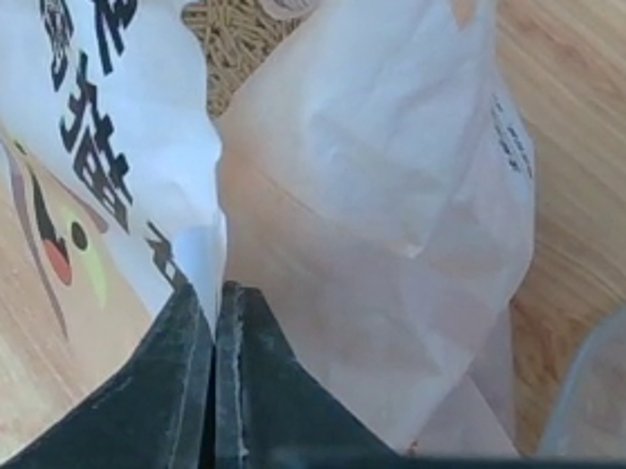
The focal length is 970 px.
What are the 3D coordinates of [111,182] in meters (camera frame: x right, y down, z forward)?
(-0.031, -0.008, 0.144)

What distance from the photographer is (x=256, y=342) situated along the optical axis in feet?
0.386

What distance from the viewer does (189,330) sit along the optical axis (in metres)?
0.123

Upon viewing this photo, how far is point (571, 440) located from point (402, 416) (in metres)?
0.162

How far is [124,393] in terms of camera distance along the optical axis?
0.099 metres

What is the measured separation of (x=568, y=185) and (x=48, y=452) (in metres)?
0.270

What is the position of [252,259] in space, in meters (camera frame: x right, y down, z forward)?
(-0.009, 0.003, 0.138)

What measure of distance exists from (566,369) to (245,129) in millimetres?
205

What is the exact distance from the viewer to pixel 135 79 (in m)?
0.129

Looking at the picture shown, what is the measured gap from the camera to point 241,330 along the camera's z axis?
123mm

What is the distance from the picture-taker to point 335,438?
0.089 m

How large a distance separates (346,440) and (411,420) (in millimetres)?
69

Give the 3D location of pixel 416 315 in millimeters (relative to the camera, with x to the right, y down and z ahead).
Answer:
(15, 12, 149)

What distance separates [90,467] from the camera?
8.1cm

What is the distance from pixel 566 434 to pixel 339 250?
186mm

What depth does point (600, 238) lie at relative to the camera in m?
0.322

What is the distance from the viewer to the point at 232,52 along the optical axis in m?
0.136

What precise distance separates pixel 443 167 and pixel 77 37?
56 millimetres
